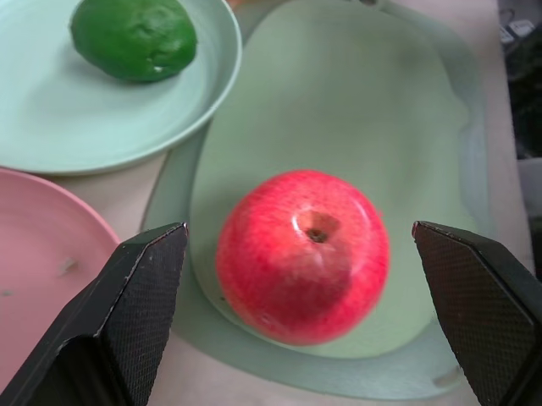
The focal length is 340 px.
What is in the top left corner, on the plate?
It is a green, oval fruit or vegetable.

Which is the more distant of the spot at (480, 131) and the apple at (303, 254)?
the spot at (480, 131)

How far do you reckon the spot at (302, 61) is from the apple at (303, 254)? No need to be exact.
18 centimeters

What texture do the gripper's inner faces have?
A fine mesh-like texture.

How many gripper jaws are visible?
Two gripper jaws.

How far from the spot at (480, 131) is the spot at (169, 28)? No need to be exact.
23 centimeters

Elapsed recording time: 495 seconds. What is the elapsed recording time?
The elapsed recording time is 495 seconds.

